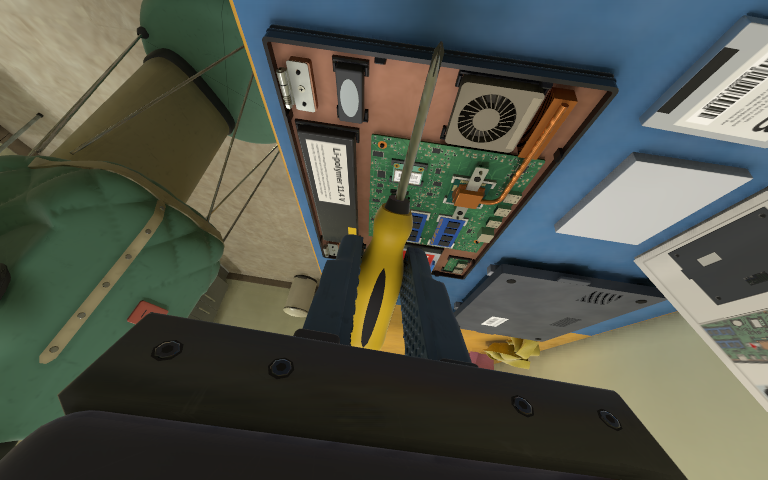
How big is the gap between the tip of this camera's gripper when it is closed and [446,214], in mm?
207

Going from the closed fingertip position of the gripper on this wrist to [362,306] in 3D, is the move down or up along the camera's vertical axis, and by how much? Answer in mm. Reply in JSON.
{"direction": "down", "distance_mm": 23}

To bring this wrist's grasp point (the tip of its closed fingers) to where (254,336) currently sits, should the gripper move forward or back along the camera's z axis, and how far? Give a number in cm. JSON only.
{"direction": "back", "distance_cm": 9.3}

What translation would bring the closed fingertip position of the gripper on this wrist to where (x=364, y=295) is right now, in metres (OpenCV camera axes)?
(-0.008, 0.017, -0.015)

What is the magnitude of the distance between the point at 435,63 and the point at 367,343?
0.428 feet

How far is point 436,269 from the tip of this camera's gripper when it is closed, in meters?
0.348

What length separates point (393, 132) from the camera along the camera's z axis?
0.839 feet

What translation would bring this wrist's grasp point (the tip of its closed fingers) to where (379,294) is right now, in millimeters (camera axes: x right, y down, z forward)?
(-1, 17, -16)

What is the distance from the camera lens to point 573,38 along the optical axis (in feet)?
0.610

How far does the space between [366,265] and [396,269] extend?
14mm

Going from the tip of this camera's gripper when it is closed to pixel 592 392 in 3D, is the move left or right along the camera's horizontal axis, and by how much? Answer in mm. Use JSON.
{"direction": "right", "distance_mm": 51}

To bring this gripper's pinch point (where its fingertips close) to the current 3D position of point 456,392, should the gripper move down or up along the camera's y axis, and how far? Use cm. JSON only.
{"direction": "down", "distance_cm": 2.2}

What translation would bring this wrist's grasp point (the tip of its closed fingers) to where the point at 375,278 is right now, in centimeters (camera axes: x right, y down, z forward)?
(-0.3, 0.9, -1.9)

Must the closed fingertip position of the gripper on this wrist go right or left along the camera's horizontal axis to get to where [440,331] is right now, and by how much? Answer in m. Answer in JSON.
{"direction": "right", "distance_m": 0.020}

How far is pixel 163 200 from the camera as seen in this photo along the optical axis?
1.869 ft

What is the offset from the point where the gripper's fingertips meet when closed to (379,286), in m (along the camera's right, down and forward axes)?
(-0.001, 0.013, -0.018)

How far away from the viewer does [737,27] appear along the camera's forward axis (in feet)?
0.544

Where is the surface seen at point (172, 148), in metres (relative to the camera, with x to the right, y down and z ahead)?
(-0.602, -0.260, 0.810)

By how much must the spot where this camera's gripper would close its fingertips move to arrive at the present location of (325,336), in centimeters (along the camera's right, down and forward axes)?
(-1.4, 1.7, -7.6)
